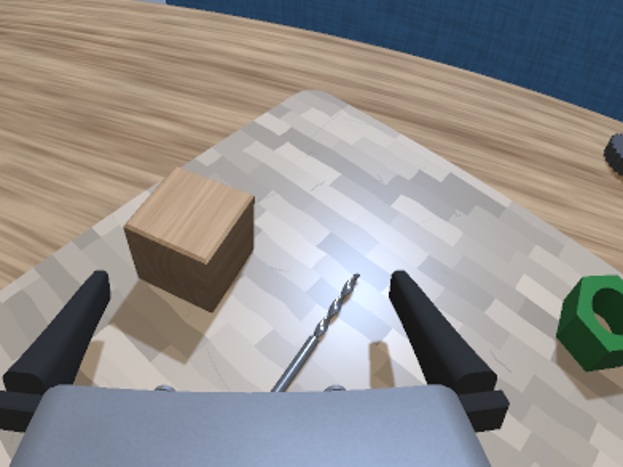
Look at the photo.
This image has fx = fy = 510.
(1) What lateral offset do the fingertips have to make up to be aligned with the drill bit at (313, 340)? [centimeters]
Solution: right 2.1
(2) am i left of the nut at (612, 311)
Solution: Yes.
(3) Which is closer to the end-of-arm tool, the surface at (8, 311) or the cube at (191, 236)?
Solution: cube at (191, 236)
